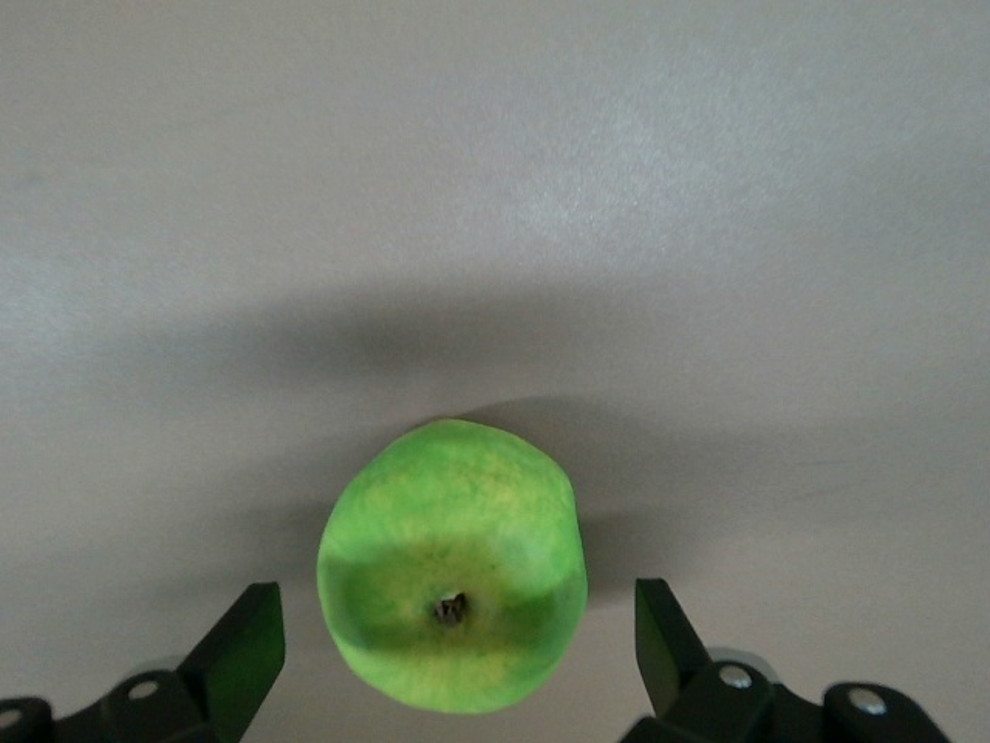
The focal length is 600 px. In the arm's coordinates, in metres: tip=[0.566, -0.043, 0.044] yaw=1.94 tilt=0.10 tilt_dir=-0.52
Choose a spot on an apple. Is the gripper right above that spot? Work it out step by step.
Apple: pixel (450, 619)
Spot straight below the gripper: (459, 591)
Gap right in the picture ~ -0.001 m
Gap up in the picture ~ 0.001 m
Picture right, in the arm's axes = (cos(yaw), sin(yaw)) = (cos(1.94), sin(1.94)) = (-0.361, 0.933)
Picture up, in the arm's axes = (-sin(yaw), cos(yaw)) = (-0.933, -0.361)
Move = gap right * picture right + gap up * picture up = -0.001 * (-0.361, 0.933) + 0.001 * (-0.933, -0.361) = (-0.001, -0.001) m
Goal = tip + move = (0.566, -0.043) + (-0.001, -0.001) = (0.565, -0.044) m
Distance to move = sqrt((-0.001)**2 + (-0.001)**2) = 0.001 m
Lined up (within 0.02 m)? 0.001 < 0.02, so yes
